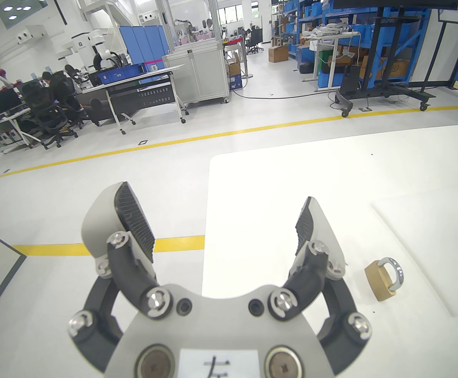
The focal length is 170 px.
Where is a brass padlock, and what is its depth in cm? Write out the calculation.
Pixel: (380, 282)
Edges: (377, 260), (394, 295)
Size in the image = sqrt((394 - 377)^2 + (295 - 260)^2) = 39 px
True size ≈ 4.4 cm
Depth = focal length * true size / size in the image = 170 * 4.4 / 39 = 19.2 cm
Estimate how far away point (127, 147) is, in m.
2.321
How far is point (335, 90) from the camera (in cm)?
258.6
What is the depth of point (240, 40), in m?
3.434
